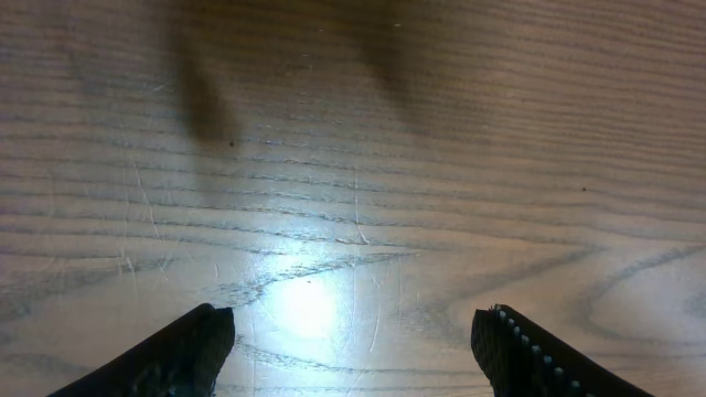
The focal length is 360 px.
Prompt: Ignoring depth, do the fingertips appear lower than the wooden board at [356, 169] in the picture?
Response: yes

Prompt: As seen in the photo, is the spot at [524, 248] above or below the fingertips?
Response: above

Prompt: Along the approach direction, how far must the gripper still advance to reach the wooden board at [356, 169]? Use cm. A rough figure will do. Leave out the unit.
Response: 7

